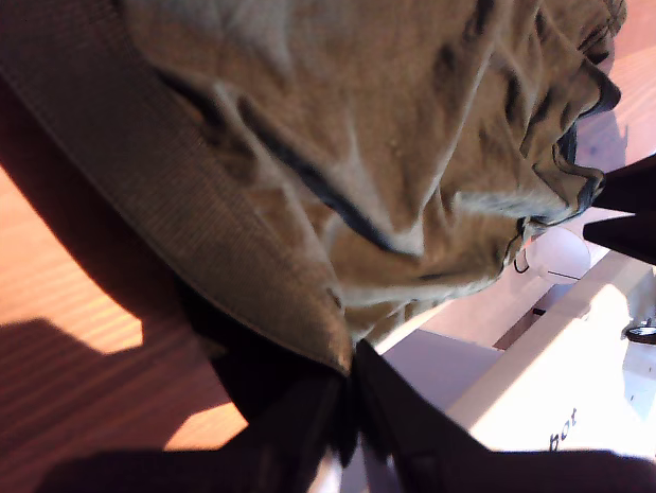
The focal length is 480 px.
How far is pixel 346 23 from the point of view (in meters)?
0.15

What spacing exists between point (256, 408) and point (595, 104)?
0.816 feet

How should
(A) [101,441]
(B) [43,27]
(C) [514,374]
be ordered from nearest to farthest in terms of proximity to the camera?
(B) [43,27] < (A) [101,441] < (C) [514,374]

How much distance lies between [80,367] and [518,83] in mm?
208

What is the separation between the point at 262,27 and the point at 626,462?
123 mm

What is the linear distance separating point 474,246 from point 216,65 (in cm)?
15.1

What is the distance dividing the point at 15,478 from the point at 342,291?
0.338 feet

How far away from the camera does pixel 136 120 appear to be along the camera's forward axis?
106mm

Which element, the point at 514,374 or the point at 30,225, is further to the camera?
the point at 514,374

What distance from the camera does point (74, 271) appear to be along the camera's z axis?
0.377ft

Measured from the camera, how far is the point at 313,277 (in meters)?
0.14

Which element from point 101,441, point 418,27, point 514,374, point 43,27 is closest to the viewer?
point 43,27

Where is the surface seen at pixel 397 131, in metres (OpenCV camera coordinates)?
(0.025, -0.041, 0.173)

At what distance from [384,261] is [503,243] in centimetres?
9.2

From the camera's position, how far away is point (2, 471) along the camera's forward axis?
0.11 metres

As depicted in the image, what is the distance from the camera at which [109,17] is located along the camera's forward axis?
0.335 ft

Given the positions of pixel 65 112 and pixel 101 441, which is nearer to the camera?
pixel 65 112

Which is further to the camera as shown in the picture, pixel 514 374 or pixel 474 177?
pixel 514 374

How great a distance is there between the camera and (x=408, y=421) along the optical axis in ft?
0.28

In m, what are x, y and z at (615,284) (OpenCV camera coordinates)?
(0.230, 0.031, 0.380)

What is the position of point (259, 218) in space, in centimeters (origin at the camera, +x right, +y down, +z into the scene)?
(-1.8, -0.7, 12.4)

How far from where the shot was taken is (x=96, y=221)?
115 millimetres

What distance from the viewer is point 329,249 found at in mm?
164
